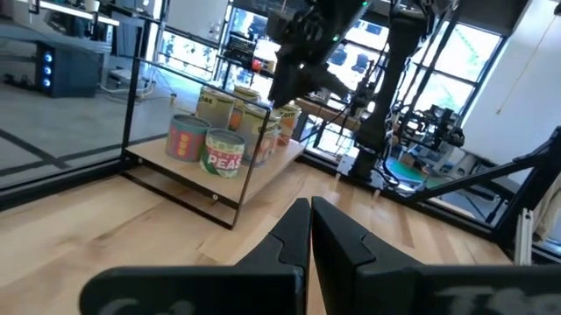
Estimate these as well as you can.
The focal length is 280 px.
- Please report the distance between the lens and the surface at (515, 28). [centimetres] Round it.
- The depth is 372 cm.
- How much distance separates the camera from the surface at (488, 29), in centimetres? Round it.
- Close to 387 cm.
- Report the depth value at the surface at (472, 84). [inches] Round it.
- About 159 in.
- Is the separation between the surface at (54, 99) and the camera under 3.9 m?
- yep
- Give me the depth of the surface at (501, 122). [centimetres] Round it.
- 393 cm.
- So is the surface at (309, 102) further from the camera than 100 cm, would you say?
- yep
